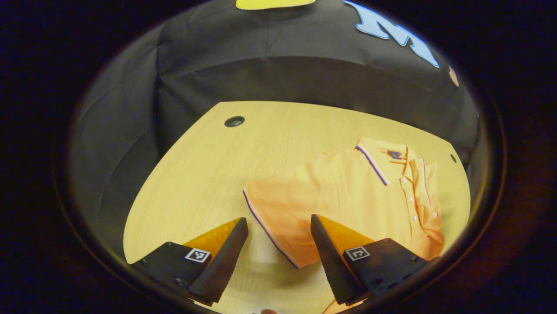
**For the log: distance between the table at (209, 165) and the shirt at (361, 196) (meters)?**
0.286

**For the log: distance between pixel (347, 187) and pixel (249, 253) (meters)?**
0.188

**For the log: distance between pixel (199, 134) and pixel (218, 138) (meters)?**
0.075

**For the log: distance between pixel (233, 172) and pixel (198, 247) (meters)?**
0.178

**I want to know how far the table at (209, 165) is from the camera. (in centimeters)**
25.4

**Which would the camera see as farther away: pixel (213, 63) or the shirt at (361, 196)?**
pixel (213, 63)

